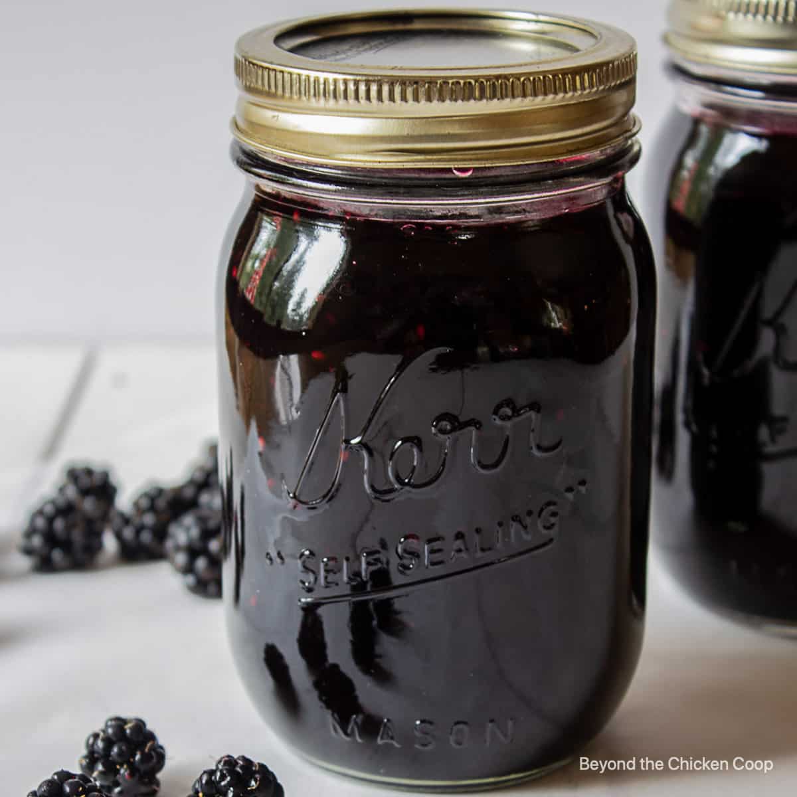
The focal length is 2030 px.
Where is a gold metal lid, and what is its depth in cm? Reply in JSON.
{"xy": [434, 88], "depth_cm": 33.7}
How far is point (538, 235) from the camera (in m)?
0.353
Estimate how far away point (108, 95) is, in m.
0.606
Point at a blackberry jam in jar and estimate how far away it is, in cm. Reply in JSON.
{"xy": [436, 390], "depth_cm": 35.3}
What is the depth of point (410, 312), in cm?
34.8
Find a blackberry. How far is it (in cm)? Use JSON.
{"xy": [198, 550], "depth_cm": 46.6}
